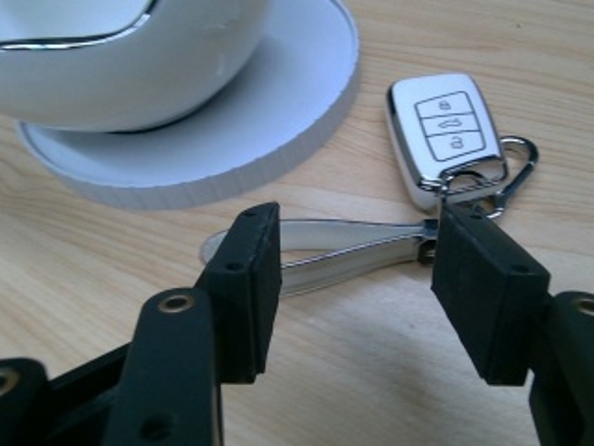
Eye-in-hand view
**Question:** Quick one: depth of the car key fob, in mm? Roughly is fine.
**Answer:** 150

**Question:** Determine whether the car key fob is wider than 20 mm. (yes/no)
**Answer:** Yes.

